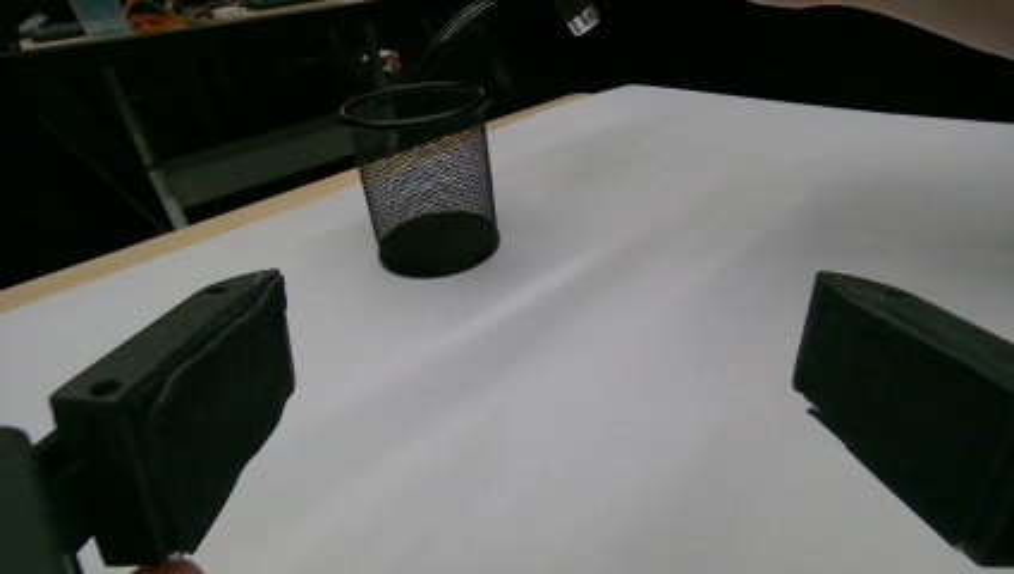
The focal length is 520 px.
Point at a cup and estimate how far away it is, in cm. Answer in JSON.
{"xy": [424, 180], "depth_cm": 29.5}
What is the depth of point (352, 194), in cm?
45.6
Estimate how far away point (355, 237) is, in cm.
38.4
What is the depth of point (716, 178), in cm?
42.1
